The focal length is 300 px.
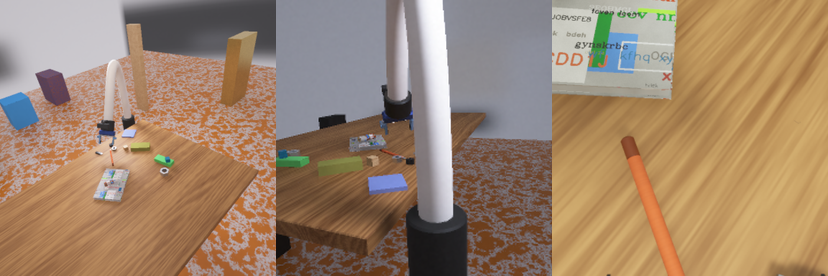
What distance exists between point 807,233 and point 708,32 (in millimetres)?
165

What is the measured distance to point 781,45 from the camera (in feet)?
0.764

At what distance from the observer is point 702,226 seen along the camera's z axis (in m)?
0.178

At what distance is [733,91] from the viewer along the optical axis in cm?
21.5

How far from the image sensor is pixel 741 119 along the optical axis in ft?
0.676

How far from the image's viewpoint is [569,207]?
182 mm

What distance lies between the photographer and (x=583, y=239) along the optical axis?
0.175 metres

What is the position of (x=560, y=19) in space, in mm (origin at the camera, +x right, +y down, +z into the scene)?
(-92, -84, 222)

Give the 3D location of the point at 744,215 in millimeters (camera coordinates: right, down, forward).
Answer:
(34, 47, 180)

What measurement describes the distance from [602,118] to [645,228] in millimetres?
78

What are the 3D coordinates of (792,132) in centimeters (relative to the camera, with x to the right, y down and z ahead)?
(7.2, -0.4, 20.3)

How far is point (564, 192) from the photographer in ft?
0.609

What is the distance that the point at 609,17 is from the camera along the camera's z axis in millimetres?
224

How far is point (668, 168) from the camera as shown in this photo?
7.55 inches

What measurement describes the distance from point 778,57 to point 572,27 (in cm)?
15.3
